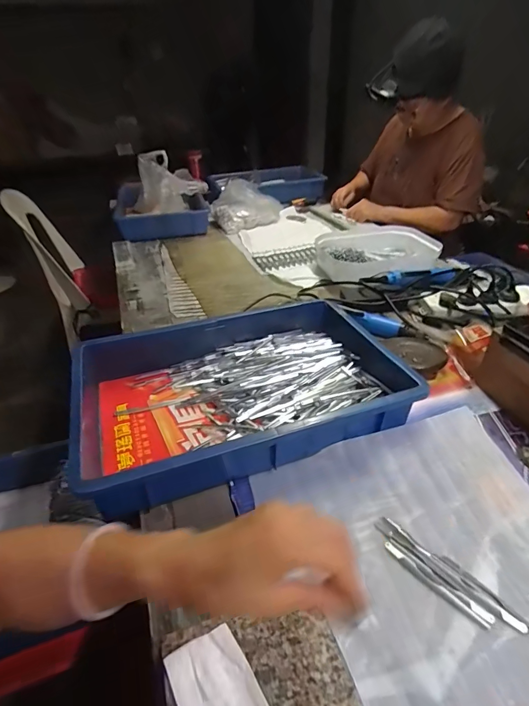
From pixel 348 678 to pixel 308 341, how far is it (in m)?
0.472

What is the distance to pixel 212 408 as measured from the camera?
0.572 meters

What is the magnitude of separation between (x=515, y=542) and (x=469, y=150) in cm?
115.7

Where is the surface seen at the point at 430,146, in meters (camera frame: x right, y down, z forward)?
(0.512, -0.638, 1.217)

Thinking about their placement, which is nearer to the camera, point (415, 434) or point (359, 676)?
point (359, 676)

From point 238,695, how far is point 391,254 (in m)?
0.985

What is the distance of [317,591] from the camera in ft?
0.839

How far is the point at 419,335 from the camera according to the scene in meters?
0.718

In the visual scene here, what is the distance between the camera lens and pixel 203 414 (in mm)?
569

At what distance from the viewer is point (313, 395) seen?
56.1cm

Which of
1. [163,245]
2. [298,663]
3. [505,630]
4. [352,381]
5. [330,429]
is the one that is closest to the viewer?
[298,663]

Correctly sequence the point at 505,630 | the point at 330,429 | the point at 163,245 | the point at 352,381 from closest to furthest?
the point at 505,630 → the point at 330,429 → the point at 352,381 → the point at 163,245

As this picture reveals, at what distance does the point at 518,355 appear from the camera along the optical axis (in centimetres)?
52.5

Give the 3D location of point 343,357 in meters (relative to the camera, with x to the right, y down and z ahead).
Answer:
(0.129, 0.007, 0.644)

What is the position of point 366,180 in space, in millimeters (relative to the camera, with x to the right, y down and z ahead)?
(389, -659, 1503)

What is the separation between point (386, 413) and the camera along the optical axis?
0.494m

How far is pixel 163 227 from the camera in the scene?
1278mm

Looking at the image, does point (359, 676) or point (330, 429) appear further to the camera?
point (330, 429)

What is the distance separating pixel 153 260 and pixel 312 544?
3.355ft

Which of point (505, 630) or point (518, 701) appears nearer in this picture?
point (518, 701)

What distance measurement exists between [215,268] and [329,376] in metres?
0.564

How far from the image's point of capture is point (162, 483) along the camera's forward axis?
413 millimetres

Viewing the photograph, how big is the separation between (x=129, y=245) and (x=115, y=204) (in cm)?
51.3
